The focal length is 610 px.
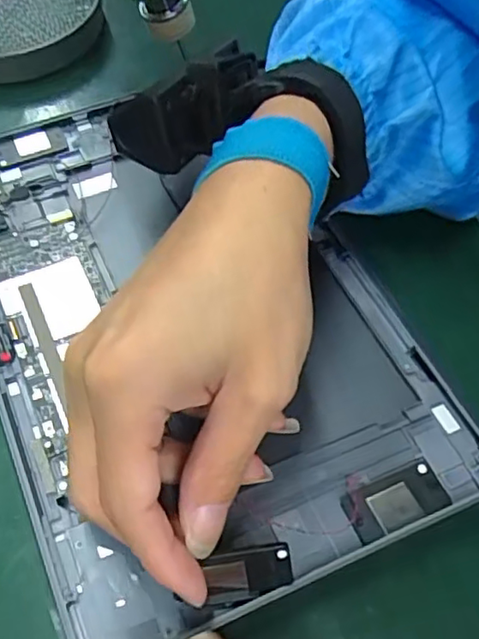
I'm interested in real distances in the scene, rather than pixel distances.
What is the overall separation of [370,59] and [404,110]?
0.025 m

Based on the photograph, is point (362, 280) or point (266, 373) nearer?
point (266, 373)

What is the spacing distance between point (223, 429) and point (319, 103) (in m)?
0.125

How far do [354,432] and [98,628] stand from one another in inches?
4.64

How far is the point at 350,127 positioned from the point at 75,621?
19.8cm

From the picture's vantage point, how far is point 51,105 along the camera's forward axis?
35.9cm

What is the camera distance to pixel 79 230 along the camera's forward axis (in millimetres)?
284

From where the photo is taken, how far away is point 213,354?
17.2cm

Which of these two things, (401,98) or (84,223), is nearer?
(401,98)

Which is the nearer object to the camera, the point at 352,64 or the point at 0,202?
the point at 352,64

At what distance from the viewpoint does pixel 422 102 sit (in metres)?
0.255

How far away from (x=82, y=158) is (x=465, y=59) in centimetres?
18.3

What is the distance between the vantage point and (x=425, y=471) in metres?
0.231

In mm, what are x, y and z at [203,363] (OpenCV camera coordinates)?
(-10, 12, 171)

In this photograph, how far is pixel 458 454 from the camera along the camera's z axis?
9.37 inches

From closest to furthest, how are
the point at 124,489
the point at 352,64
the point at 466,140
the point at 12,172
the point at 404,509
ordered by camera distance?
the point at 124,489, the point at 404,509, the point at 352,64, the point at 466,140, the point at 12,172

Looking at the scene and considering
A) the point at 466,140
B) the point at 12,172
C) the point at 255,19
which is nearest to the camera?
the point at 466,140

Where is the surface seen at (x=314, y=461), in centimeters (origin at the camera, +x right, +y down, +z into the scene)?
(2.9, 5.5, 23.5)

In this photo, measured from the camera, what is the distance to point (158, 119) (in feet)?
0.795

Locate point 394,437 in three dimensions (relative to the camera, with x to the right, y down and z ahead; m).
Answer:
(0.060, 0.046, 0.241)

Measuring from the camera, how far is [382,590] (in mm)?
226

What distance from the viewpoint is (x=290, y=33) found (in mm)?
270
